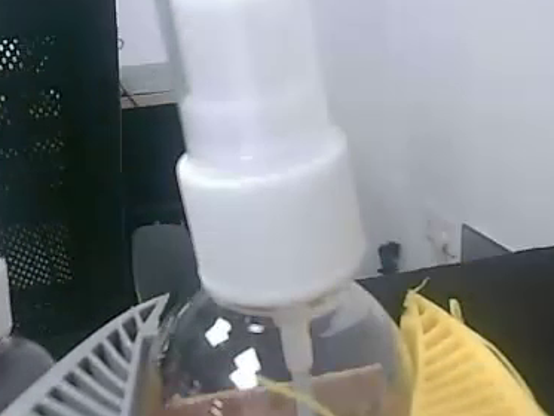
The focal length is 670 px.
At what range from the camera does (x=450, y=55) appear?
54.35 inches

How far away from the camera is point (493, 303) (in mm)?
418

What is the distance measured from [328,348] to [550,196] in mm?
1142

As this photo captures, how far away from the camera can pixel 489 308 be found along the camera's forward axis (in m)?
0.41

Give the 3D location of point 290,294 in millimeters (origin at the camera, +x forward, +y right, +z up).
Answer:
(94, 2, -12)

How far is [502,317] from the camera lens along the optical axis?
0.40 meters

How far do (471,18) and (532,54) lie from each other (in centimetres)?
19.2

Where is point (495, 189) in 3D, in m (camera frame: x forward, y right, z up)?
(1.305, 0.420, 0.036)

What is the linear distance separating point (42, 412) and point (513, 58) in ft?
4.00

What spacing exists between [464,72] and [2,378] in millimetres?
1291

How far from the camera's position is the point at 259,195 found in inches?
3.56

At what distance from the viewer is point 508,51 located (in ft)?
3.92

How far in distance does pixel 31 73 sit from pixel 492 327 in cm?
28.7

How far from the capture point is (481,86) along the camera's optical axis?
129.2 cm

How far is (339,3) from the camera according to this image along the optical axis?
1717 mm

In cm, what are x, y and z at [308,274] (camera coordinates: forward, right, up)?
(9.4, 0.4, -0.9)

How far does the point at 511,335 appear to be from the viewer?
385mm
